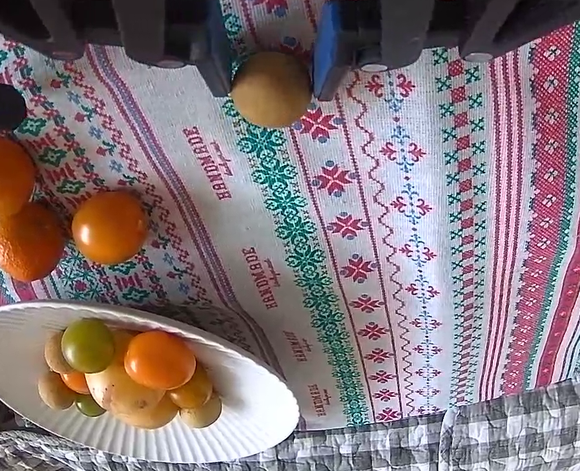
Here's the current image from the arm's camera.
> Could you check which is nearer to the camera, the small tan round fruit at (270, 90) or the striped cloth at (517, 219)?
Pretty sure it's the small tan round fruit.
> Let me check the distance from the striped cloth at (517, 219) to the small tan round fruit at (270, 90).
They're about 137 mm apart.
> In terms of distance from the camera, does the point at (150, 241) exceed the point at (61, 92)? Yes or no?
yes
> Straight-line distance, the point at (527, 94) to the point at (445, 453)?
Just about 284 mm.
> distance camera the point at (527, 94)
The camera is 167 mm from the point at (527, 94).
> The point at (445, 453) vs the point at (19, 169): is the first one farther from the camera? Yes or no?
yes
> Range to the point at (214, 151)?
Roughly 195 mm from the viewpoint.
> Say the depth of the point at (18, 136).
That's 188 mm.
